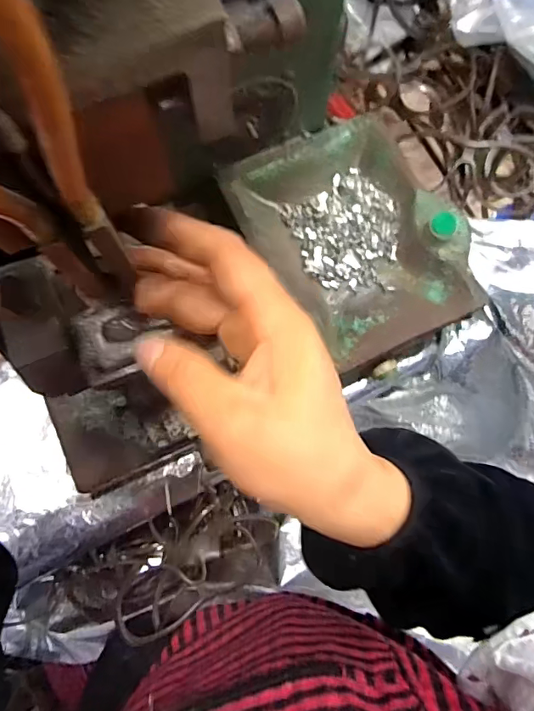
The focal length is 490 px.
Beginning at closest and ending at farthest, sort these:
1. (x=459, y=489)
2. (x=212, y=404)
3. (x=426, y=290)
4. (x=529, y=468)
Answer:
(x=212, y=404) → (x=459, y=489) → (x=426, y=290) → (x=529, y=468)

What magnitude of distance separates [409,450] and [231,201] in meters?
0.268

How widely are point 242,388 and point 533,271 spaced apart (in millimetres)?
370

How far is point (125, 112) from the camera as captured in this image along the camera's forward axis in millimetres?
145

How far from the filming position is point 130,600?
1.601 feet

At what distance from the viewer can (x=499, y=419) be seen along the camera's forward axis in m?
0.531

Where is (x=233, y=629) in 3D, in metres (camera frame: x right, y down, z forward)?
(-0.025, 0.209, 0.365)

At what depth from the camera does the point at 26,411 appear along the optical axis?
1.470 ft

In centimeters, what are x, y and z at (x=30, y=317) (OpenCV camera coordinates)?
(-12.8, -2.0, 26.3)

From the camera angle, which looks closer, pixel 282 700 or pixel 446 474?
pixel 446 474

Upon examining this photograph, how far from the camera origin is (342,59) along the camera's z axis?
50.0 centimetres

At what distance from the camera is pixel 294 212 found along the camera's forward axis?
1.400 ft

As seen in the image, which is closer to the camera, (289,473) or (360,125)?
(289,473)

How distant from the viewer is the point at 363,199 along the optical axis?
42.3cm

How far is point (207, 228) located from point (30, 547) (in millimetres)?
368

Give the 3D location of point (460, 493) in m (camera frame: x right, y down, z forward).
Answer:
(0.094, 0.067, 0.236)

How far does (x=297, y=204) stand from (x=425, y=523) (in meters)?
0.297

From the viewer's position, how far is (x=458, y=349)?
0.462 meters

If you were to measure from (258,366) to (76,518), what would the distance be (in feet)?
1.061

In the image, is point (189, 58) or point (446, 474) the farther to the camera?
point (446, 474)

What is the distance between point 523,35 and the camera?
1.384 ft

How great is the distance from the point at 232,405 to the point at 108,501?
306 millimetres

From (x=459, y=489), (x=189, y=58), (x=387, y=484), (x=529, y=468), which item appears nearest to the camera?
(x=189, y=58)
